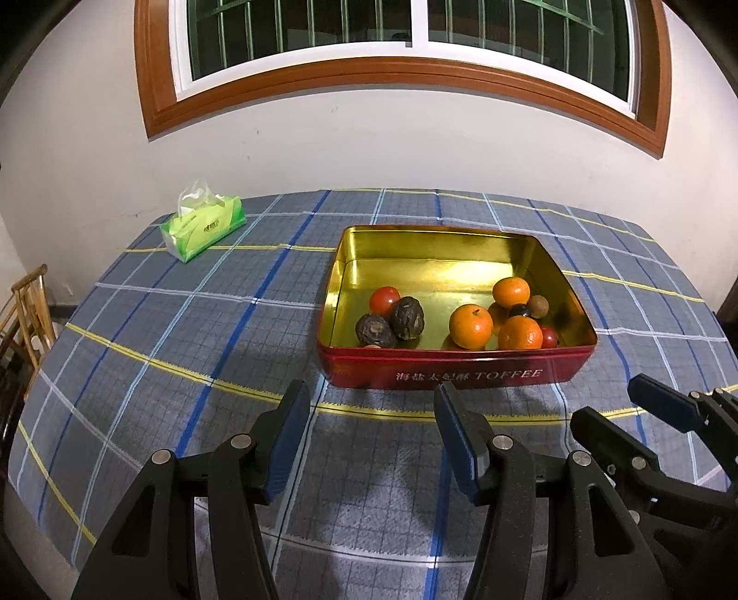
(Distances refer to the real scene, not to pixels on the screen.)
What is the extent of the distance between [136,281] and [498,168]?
2.607 ft

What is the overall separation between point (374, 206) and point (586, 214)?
1.615 feet

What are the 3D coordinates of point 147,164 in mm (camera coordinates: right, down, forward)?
(-683, -452, 577)

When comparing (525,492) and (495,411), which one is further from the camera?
(495,411)

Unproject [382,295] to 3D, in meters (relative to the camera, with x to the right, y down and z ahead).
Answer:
(0.011, -0.015, 0.262)

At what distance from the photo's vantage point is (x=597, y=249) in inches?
14.87

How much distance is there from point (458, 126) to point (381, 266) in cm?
45.1

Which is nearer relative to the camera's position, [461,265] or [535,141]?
[461,265]

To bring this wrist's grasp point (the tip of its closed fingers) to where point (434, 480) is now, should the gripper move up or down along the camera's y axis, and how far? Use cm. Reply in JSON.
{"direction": "down", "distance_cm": 8.1}

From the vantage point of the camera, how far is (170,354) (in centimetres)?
25.0

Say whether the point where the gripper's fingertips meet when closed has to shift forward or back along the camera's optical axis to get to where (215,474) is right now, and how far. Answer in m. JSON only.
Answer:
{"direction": "back", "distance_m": 0.073}

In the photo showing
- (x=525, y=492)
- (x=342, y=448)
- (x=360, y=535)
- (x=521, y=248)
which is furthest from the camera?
(x=521, y=248)

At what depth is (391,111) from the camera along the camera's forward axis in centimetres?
51.4

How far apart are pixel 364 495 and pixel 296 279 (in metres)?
0.24

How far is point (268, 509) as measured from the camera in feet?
0.50

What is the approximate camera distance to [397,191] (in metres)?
0.51

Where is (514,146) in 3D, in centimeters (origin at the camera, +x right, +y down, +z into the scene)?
(34.2, -39.5, 53.0)

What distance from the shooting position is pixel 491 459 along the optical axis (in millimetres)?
71

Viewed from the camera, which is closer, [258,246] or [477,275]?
[477,275]

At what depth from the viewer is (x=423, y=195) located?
49.7 cm

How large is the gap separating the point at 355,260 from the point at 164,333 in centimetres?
25.2

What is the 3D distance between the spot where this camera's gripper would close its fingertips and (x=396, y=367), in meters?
0.07

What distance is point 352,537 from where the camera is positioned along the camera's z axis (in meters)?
0.14

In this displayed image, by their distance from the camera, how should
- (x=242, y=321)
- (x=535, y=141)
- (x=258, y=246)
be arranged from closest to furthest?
(x=242, y=321) → (x=258, y=246) → (x=535, y=141)

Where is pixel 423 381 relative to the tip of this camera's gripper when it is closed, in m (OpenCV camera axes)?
(0.040, 0.018, 0.079)

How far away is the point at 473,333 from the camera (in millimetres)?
228

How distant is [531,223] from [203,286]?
53.0 centimetres
